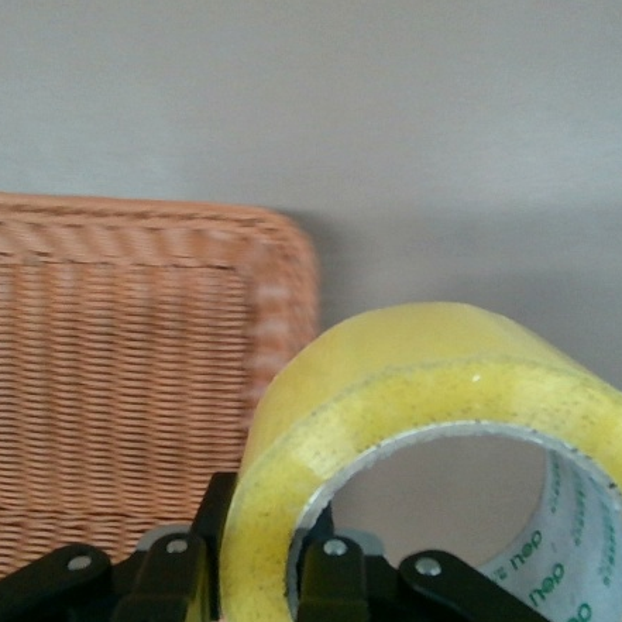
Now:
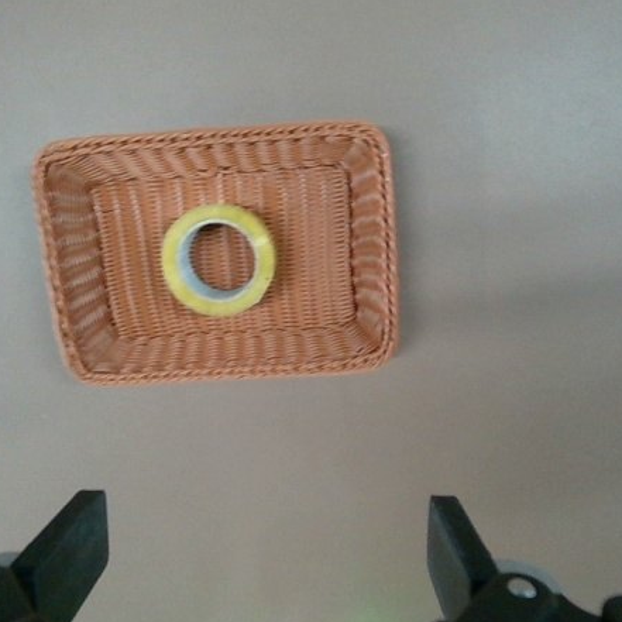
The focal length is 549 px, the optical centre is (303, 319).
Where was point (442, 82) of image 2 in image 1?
[419, 153]
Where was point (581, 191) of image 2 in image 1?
[619, 346]
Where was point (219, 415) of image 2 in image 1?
out of view
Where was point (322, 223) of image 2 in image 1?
[203, 356]
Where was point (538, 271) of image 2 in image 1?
[538, 460]
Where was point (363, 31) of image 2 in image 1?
[297, 54]
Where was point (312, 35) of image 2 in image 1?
[211, 50]
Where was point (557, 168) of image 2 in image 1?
[586, 308]
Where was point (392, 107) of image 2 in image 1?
[335, 184]
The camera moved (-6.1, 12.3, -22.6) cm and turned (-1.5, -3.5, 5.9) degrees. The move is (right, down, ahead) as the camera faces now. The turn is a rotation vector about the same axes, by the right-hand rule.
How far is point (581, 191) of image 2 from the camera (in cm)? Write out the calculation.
Match in image 1: (619, 346)
Lens distortion: small
With the camera's turn undone = (619, 346) rotated by (1.5, 3.5, -5.9) degrees = (666, 297)
Parallax in y = 297 − 191 = 106 px
Pixels from centre = 297 − 319 = -22 px
Depth = (focal length × move down − pixels from centre × move ahead) / parallax = (549 × 12.3 − (-22) × (-22.6)) / 106 = (6752.7 − 497.2) / 106 = 6255.5 / 106 = 59.0 cm
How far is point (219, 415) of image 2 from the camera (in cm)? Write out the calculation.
Match in image 1: out of view, so can't triangulate
Depth ≈ 63.4 cm
